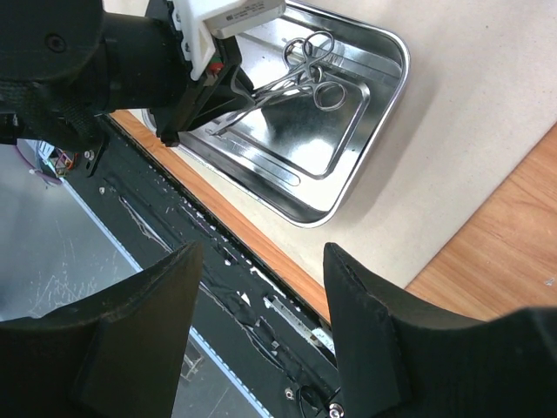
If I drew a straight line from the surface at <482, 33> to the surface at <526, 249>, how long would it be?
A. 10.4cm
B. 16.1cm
B
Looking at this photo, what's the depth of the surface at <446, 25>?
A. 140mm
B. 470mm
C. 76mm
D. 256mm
D
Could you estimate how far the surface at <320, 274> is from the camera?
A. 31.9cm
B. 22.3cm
A
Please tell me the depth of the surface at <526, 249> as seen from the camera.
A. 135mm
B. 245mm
B
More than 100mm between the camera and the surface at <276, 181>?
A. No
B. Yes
B
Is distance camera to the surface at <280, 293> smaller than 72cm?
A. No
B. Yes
B
